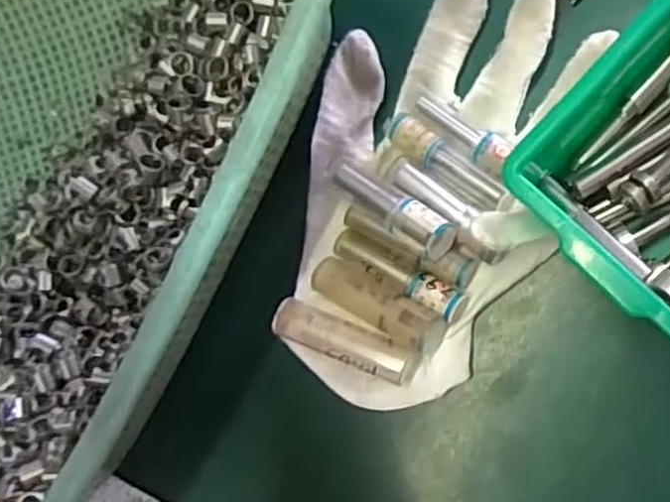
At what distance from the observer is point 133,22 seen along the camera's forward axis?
1.117 ft

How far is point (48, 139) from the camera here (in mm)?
350

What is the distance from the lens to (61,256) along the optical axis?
32.4 cm

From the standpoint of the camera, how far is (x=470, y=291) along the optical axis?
272 millimetres

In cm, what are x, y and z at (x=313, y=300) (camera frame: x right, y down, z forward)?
(-0.7, 2.1, 29.6)

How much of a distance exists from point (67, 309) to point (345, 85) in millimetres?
148

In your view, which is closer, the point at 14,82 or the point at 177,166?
the point at 177,166

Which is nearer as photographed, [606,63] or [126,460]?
[606,63]

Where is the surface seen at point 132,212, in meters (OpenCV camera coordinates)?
(-0.077, -0.015, 0.303)

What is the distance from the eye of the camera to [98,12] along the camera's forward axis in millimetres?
347

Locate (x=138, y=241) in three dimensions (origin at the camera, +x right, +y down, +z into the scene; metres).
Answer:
(-0.073, -0.003, 0.294)

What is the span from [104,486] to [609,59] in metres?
0.269

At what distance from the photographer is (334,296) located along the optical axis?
0.951 ft

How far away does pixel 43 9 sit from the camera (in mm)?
351

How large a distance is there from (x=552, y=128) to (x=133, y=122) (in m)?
0.171

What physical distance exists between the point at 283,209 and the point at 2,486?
14.3cm

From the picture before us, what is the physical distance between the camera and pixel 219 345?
1.018 ft

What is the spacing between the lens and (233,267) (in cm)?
31.0

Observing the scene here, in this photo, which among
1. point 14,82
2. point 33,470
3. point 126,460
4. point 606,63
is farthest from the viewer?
point 14,82

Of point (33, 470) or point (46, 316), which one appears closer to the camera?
point (33, 470)

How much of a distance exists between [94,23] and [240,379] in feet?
0.573

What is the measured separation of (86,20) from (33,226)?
9.7 cm

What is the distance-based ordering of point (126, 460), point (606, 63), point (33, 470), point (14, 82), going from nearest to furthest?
point (606, 63), point (33, 470), point (126, 460), point (14, 82)
